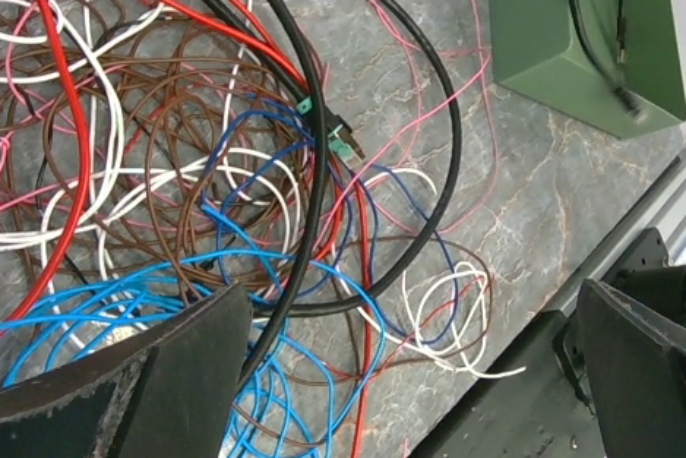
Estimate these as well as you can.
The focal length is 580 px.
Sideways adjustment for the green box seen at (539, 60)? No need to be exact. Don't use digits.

Right by nine centimetres

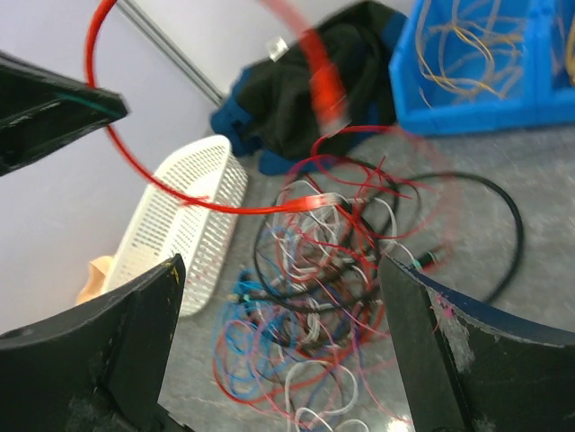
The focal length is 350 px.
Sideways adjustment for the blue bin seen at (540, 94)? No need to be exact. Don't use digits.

Right by twenty-six centimetres

